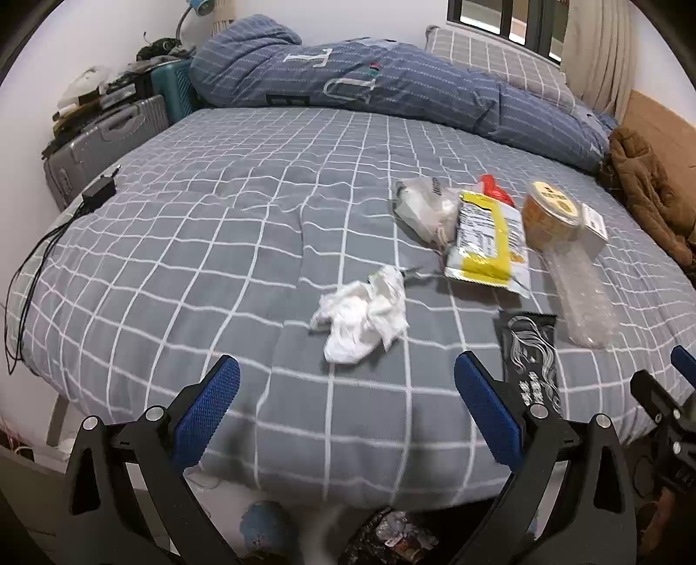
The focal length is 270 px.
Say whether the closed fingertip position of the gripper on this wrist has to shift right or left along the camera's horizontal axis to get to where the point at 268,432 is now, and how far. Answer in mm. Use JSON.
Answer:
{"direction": "left", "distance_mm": 48}

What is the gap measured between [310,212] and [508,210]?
0.213 meters

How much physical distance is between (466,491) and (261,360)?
0.575 feet

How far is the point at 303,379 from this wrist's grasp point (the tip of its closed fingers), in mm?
46

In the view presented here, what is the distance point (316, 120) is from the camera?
60.0 centimetres

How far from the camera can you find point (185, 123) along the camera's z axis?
2.104ft

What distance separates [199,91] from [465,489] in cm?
120.8

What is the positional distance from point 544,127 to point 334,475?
1.020m

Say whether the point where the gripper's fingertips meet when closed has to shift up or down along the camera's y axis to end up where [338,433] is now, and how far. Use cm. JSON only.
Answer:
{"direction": "down", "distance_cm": 5.4}

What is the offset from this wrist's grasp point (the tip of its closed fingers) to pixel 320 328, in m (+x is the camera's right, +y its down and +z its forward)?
(-0.017, -0.005, 0.052)

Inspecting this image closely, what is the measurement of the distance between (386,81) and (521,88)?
52.9 centimetres

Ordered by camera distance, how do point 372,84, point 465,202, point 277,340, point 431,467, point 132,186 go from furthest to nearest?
point 372,84, point 132,186, point 465,202, point 277,340, point 431,467

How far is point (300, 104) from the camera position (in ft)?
2.340

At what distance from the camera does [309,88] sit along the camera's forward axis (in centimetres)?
66.0

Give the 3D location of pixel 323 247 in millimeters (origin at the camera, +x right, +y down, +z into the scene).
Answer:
(-19, -35, 236)

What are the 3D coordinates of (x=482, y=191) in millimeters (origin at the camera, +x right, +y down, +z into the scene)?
(156, -108, 263)

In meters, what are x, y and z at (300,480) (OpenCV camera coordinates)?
(-0.029, 0.129, 0.141)

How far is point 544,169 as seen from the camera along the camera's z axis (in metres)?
0.567

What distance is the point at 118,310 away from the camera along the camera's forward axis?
17.5cm

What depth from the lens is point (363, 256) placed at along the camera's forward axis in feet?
0.764

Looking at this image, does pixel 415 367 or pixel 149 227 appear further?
pixel 149 227

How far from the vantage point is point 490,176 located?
1.010 ft

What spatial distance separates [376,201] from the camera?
30.3 centimetres

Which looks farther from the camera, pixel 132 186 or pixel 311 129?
pixel 311 129

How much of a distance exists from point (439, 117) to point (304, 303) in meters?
0.763

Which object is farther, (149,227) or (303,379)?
(149,227)

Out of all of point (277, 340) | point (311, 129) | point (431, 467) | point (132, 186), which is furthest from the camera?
point (311, 129)
